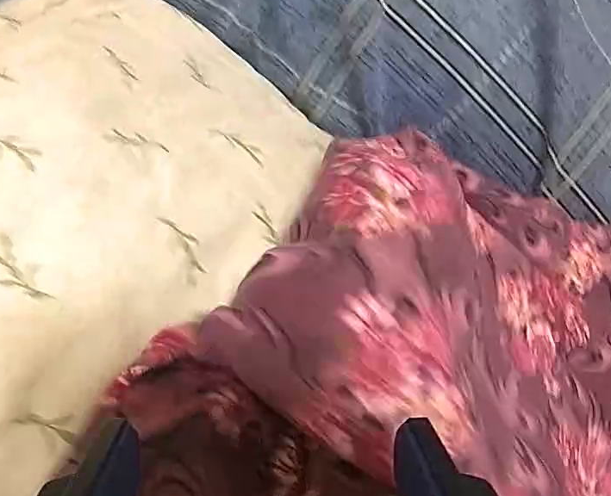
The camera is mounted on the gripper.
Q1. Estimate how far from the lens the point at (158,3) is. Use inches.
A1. Somewhere near 10.5 in.

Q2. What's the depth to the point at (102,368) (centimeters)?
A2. Looks like 14.3 cm.

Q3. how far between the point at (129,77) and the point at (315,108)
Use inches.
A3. Around 4.2 in, point to point.

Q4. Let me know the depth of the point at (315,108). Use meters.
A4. Roughly 0.285 m from the viewpoint.

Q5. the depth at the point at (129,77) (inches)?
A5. Looks like 8.6 in.

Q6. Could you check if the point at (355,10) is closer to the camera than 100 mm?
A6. no

